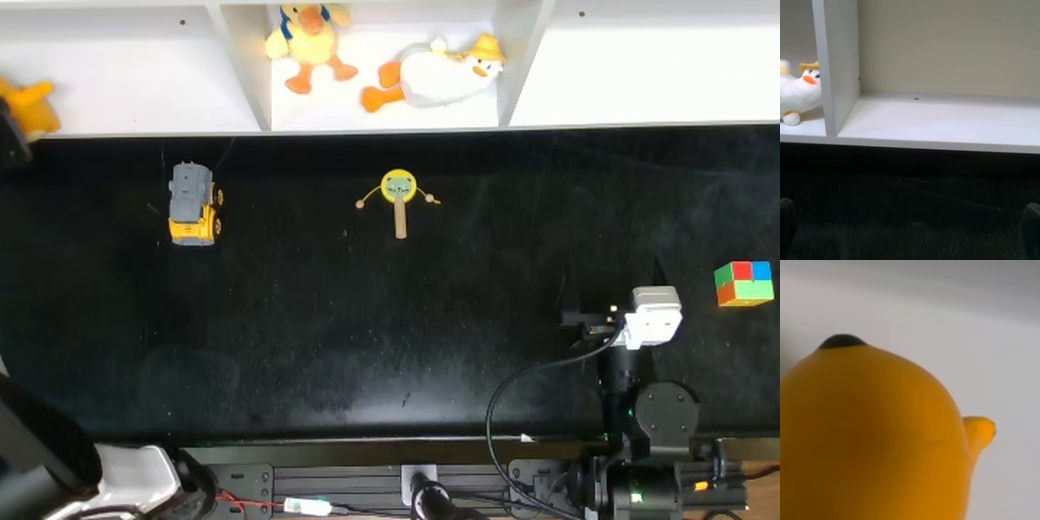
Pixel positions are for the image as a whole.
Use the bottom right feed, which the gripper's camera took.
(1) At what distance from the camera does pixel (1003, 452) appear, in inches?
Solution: 8.7in.
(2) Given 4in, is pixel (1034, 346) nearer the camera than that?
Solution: No.
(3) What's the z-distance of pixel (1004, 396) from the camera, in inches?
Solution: 9.3in.
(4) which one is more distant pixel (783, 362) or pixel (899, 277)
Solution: Pixel (899, 277).
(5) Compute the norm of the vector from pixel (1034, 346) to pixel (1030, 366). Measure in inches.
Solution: 0.6in.
